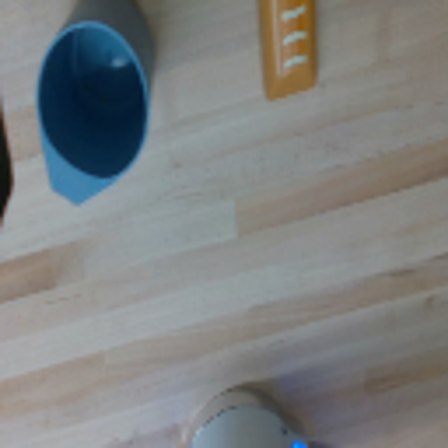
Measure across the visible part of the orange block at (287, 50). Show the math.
Actual size ≈ 4.8 cm
Edge pixels: (264, 50), (316, 50)
Size in the image = 316 − 264 = 52 px
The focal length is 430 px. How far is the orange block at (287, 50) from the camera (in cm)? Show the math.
Distance from the camera = focal length × actual size / size in the image = 430 × 4.8 / 52 = 39.7 cm
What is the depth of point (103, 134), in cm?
38.1
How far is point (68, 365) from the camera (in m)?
0.501
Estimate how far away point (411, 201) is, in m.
0.476
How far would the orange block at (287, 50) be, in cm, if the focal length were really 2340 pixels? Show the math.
Distance from the camera = focal length × actual size / size in the image = 2340 × 4.8 / 52 = 216.0 cm
